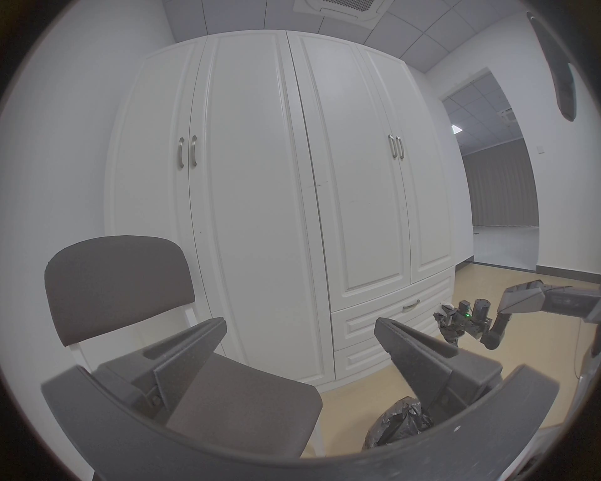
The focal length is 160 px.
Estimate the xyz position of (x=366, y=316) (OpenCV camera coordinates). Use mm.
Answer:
(261, 296, 580)

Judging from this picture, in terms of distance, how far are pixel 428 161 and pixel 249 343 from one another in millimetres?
1117

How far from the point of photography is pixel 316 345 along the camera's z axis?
545mm

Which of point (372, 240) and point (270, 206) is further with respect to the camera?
point (372, 240)

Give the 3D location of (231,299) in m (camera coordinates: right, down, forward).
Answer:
(-0.217, 0.184, 0.476)

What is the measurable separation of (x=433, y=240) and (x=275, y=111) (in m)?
0.870

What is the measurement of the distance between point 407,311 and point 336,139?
2.578 ft

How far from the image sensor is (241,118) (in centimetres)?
44.8

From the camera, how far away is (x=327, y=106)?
1.654ft

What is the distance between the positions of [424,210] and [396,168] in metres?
0.241

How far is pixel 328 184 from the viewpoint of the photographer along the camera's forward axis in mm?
521

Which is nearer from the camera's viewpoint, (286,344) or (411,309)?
(286,344)

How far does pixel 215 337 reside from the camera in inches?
3.17

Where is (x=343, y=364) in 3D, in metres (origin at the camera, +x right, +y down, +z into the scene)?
(0.183, 0.526, 0.577)

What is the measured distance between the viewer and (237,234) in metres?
0.471

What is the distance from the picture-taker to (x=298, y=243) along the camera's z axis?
51.1cm

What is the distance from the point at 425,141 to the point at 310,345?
108.4 centimetres

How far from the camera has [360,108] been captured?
533 millimetres

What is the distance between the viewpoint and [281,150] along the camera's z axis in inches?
19.02

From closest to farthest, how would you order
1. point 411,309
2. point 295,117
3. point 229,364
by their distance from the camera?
point 229,364 < point 295,117 < point 411,309

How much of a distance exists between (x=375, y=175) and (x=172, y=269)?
734mm

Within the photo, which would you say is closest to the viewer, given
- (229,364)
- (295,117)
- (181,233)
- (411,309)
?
(229,364)

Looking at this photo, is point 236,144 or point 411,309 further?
point 411,309
